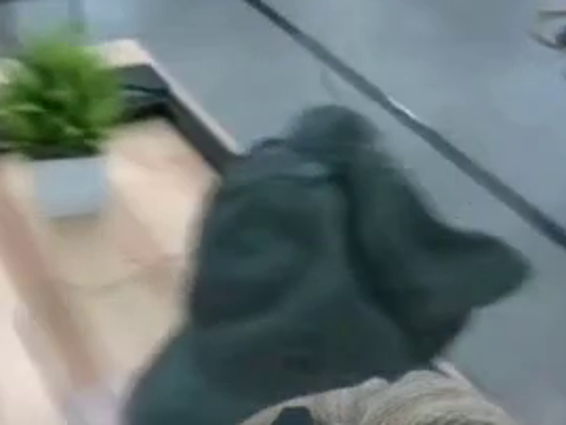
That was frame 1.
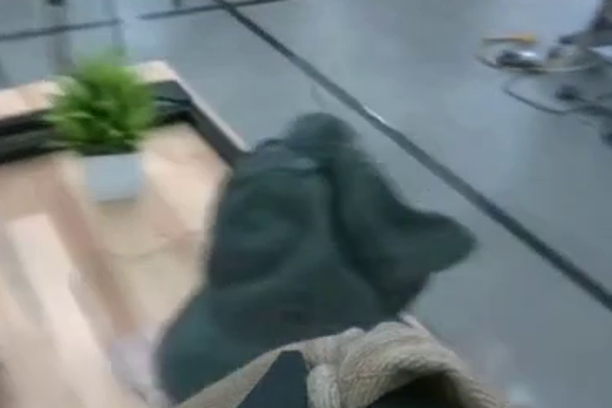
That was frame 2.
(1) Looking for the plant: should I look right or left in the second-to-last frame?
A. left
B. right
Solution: A
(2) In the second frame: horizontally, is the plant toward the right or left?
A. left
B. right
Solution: A
